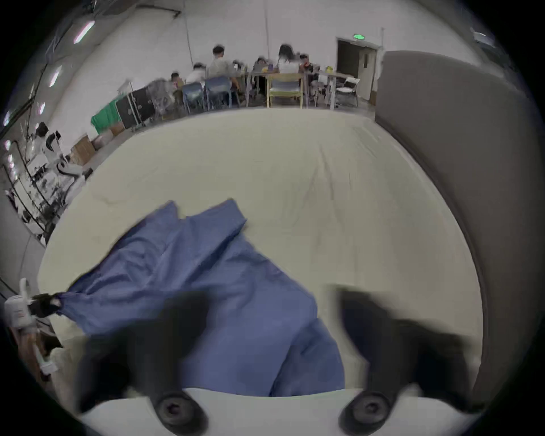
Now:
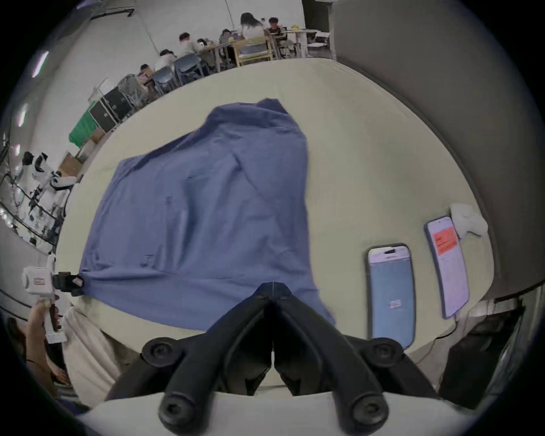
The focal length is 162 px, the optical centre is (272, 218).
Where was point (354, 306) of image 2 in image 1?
out of view
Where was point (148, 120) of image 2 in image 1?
[160, 151]
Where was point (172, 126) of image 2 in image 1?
[183, 187]
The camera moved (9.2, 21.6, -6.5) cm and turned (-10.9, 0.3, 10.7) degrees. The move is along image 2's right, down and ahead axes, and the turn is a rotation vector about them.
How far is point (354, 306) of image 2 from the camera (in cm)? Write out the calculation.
Match in image 1: out of view, so can't triangulate
Depth ≈ 17.1 cm
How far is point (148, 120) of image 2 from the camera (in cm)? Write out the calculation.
Match in image 1: (160, 151)
Lens distortion: too large to triangulate
Depth ≈ 59.5 cm
